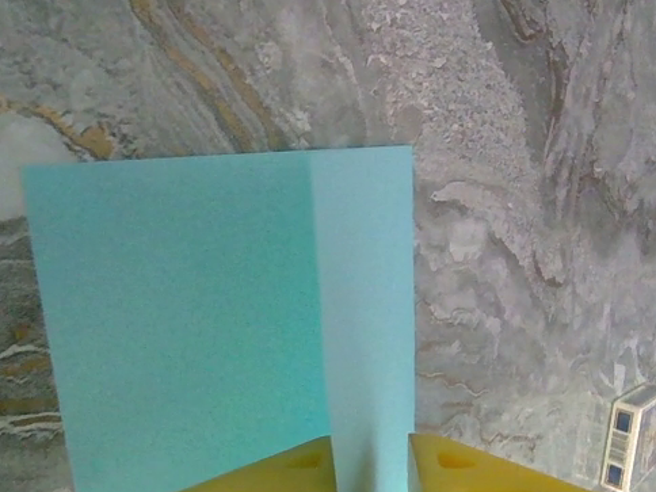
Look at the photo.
Taking depth into account, what's the distance between the spot at (294,111) and the spot at (269,45), in cm? Return JSON.
=> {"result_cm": 1.5}
Taking depth into account, what's the distance between the spot at (149,161) and the spot at (319,54), in cm? Return JSON.
=> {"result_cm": 5.0}
Taking depth into account, what's the distance between the spot at (130,443) and the spot at (250,179), in cm? Return JSON.
=> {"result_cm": 5.5}
Is the spot at (130,443) farther from the camera than the spot at (294,111), or is it the other way around? Return JSON.
=> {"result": "spot at (294,111)"}
